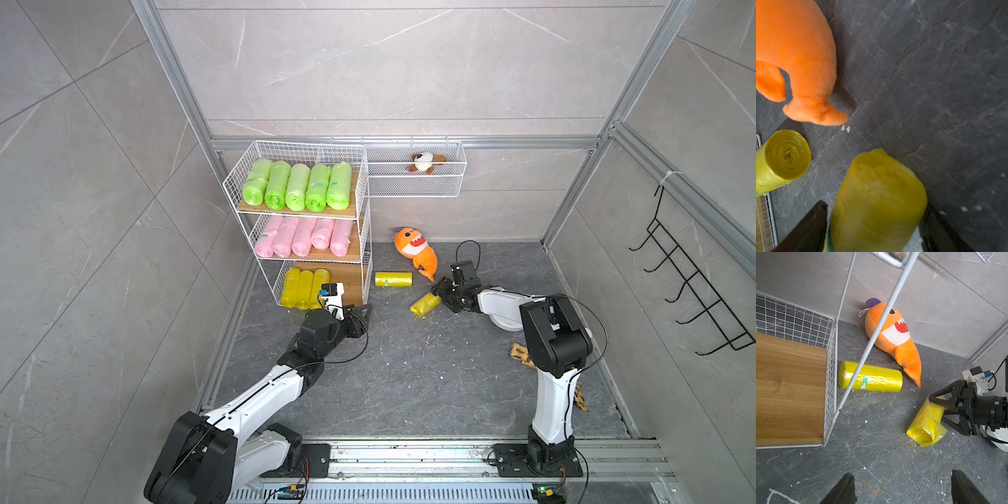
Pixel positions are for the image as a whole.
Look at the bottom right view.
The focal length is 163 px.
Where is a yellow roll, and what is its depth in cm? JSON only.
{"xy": [926, 425], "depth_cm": 31.5}
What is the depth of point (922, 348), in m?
0.611
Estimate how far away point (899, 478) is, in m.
0.278
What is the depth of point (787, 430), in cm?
22.4
